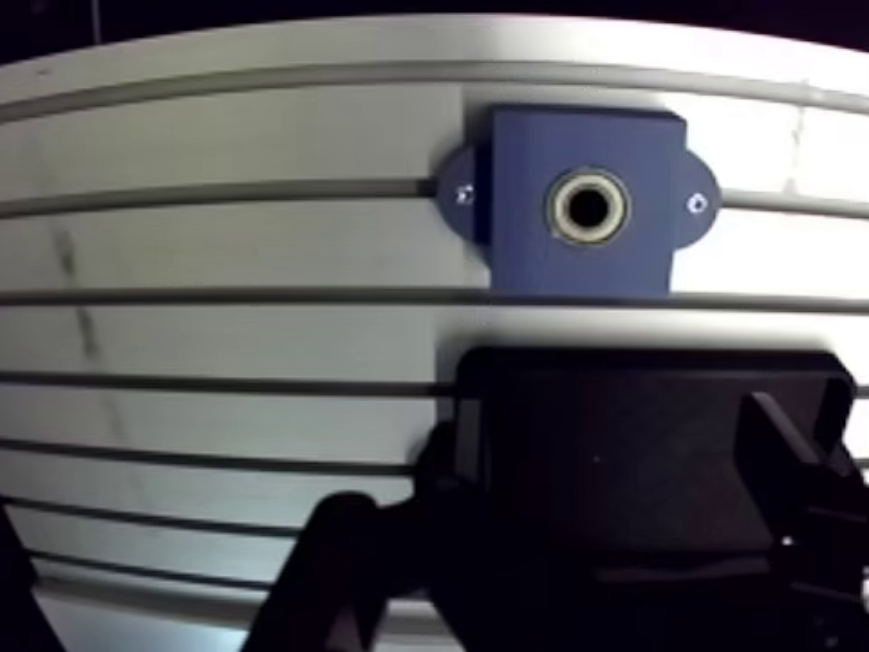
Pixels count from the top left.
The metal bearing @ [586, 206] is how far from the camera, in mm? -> about 266 millimetres
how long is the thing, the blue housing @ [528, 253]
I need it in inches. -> about 4.7 inches
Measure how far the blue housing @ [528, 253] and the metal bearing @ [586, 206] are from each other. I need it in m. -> about 0.030 metres
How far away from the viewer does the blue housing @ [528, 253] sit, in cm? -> about 27.5 centimetres
